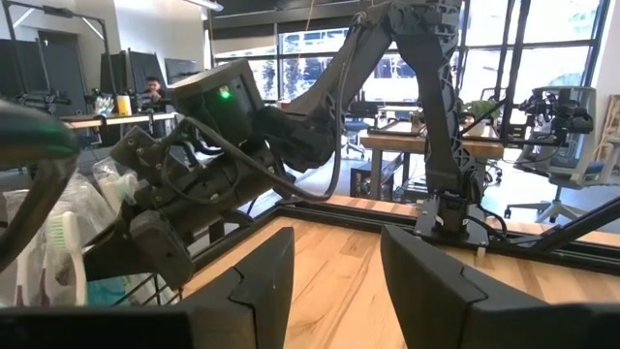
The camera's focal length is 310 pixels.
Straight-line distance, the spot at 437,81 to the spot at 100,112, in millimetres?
3449 mm

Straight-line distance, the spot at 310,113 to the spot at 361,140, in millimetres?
1614 mm

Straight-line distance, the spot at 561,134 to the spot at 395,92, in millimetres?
2405 mm

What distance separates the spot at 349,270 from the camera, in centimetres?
50.3 cm

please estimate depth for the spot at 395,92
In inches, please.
148.9 in

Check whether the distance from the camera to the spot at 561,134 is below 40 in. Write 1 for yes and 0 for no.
0

